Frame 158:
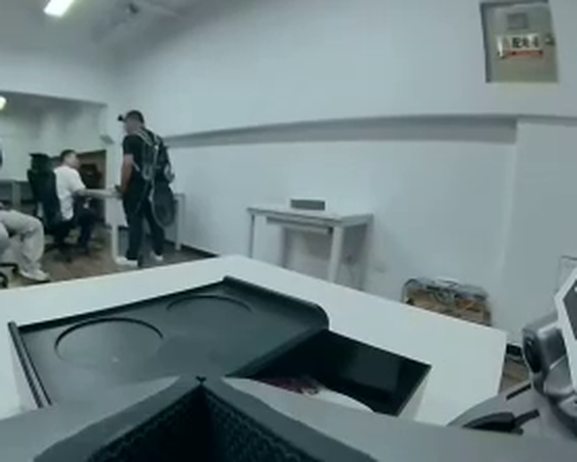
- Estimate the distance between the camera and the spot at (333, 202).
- Around 259 cm
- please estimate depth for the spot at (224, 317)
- Around 28 cm
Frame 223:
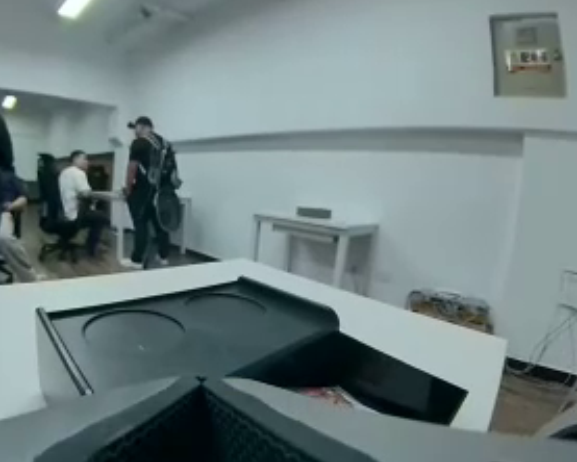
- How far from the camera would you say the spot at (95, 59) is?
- Around 358 cm
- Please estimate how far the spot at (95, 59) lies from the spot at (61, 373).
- Around 500 cm
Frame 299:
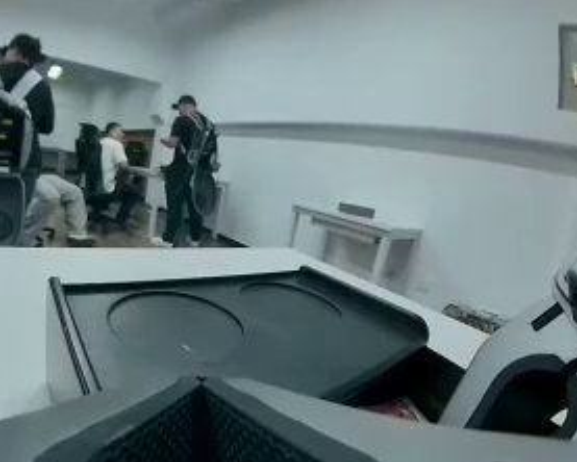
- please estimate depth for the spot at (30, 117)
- Around 117 cm
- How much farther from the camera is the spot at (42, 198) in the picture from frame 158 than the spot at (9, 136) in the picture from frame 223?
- 129 cm
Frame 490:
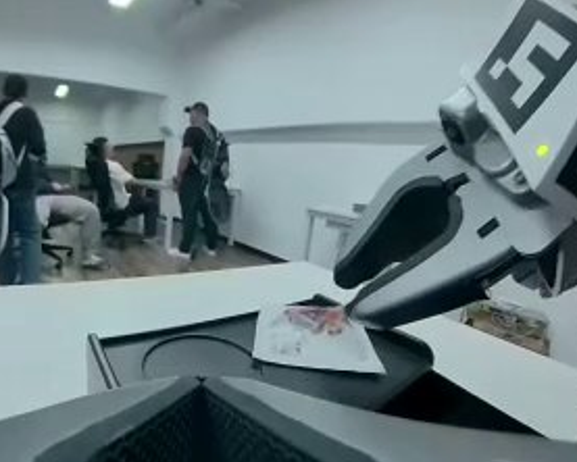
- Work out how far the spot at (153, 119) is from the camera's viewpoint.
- Around 471 cm
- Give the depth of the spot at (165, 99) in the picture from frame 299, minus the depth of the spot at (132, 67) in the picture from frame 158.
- 60 cm
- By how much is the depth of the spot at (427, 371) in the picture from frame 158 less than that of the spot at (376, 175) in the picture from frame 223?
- 220 cm
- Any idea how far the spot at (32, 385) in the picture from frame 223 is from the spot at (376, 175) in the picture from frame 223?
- Around 246 cm
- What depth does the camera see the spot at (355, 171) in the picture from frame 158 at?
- Around 247 cm
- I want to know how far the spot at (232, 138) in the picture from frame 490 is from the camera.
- Around 369 cm
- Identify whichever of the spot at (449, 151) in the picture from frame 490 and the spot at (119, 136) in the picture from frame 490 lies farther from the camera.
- The spot at (119, 136) in the picture from frame 490
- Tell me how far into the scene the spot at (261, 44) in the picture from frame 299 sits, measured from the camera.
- Around 316 cm
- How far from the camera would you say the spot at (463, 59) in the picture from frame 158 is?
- Around 192 cm
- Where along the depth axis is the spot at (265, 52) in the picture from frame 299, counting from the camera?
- Around 313 cm
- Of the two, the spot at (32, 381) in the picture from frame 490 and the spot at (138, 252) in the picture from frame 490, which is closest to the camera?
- The spot at (32, 381) in the picture from frame 490
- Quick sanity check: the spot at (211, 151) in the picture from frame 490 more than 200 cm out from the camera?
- Yes
